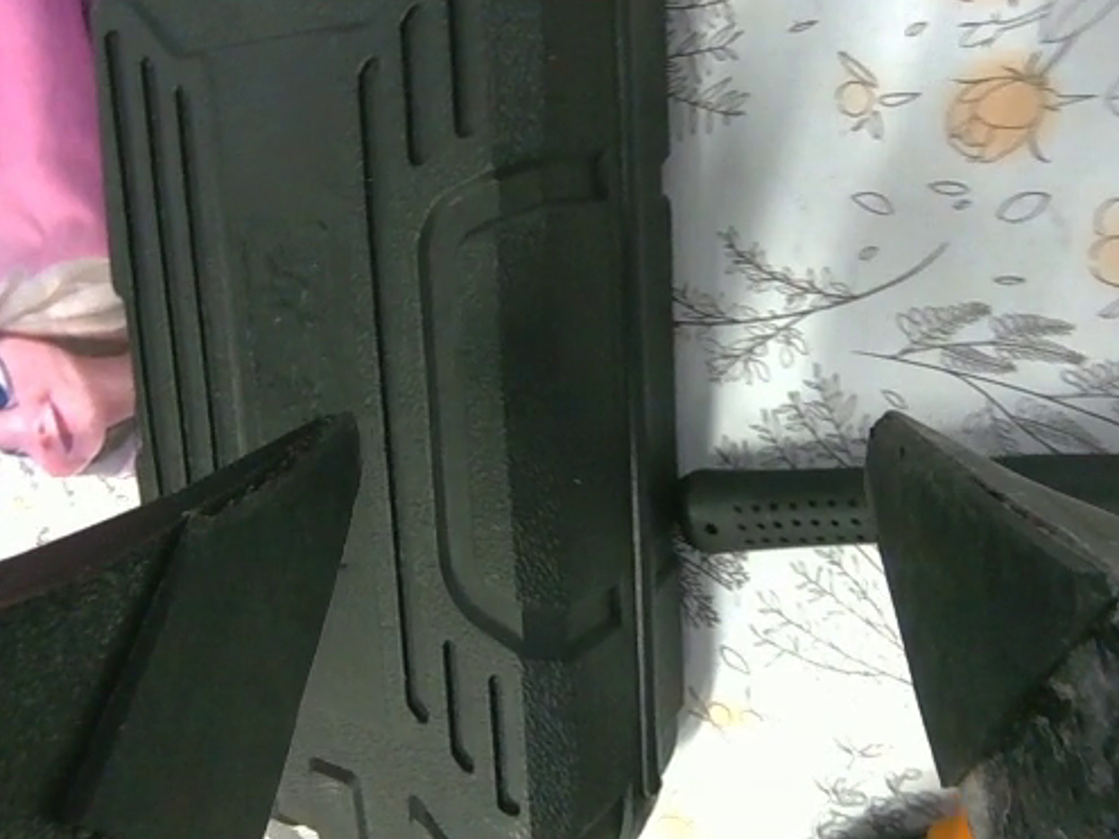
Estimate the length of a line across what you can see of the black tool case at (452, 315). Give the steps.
True size ≈ 13.8 cm
Edges: (132, 324), (670, 310)
Size in the image = √((670 − 132)² + (324 − 310)²) = 538 px
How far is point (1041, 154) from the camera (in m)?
0.179
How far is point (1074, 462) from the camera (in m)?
0.176
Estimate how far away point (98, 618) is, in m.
0.076
